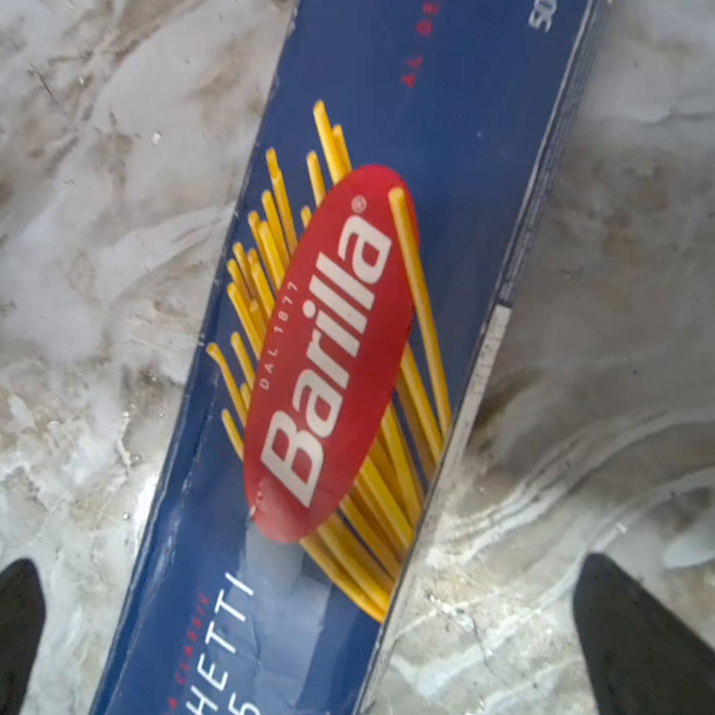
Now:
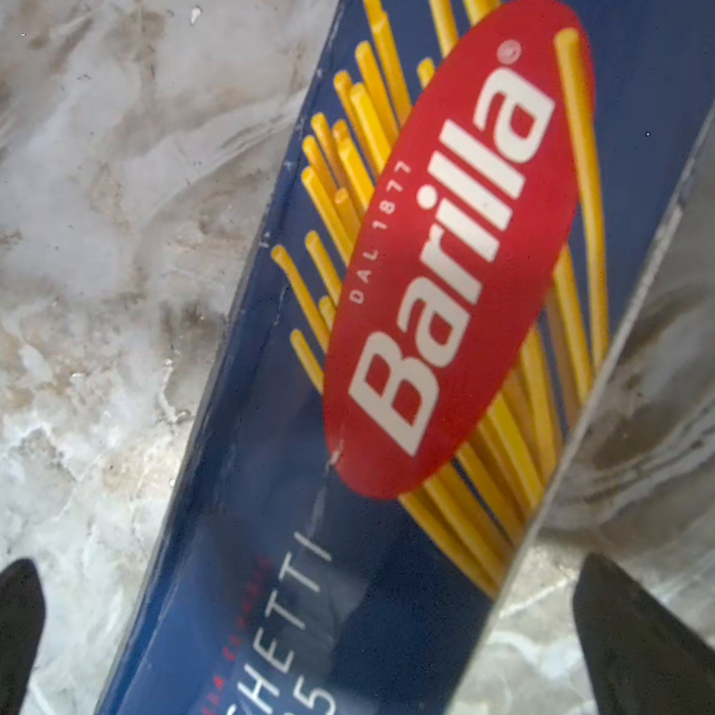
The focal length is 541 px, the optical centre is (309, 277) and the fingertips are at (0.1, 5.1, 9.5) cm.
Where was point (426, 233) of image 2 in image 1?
[310, 336]
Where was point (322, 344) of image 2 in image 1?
[242, 420]
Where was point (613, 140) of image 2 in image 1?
[435, 268]
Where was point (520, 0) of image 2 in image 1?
[364, 168]
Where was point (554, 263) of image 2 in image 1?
[400, 357]
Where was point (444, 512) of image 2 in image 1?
[335, 553]
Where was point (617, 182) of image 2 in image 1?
[442, 299]
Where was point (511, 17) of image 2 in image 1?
[359, 179]
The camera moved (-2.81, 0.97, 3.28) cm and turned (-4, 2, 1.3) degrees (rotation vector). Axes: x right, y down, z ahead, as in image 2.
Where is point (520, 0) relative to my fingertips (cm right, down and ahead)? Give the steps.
In image 1: (364, 168)
Lens distortion: small
Without the rotation = (364, 168) rotated by (4, -2, -1.3) degrees = (343, 127)
Shift in x = 343 - 520 = -177 px
Pixels from centre = 343 - 309 = 34 px
Depth = (focal length * move right - pixels from centre * move ahead) / shift = (541 * (-2.81) - 34 * 3.28) / (-177) = (-1520.21 - 111.52) / (-177) = -1631.73 / (-177) = 9.2 cm
Right of the camera ≈ 3.6 cm
Down from the camera ≈ -4.4 cm
Offset = (right, down, depth) - fingertips = (3.6, -4.4, 9.2) - (0.1, 5.1, 9.5) = (3.5, -9.5, -0.3) cm
Would closing now pinch that exact spot? no
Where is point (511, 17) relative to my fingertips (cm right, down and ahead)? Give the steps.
In image 1: (359, 179)
Lens distortion: small
Without the rotation = (359, 179) rotated by (4, -2, -1.3) degrees = (338, 139)
Shift in x = 338 - 511 = -173 px
Pixels from centre = 338 - 309 = 29 px
Depth = (focal length * move right - pixels from centre * move ahead) / shift = (541 * (-2.81) - 29 * 3.28) / (-173) = (-1520.21 - 95.12) / (-173) = -1615.33 / (-173) = 9.3 cm
Right of the camera ≈ 3.5 cm
Down from the camera ≈ -4.2 cm
Offset = (right, down, depth) - fingertips = (3.5, -4.2, 9.3) - (0.1, 5.1, 9.5) = (3.4, -9.3, -0.2) cm
Would closing now pinch that exact spot? no
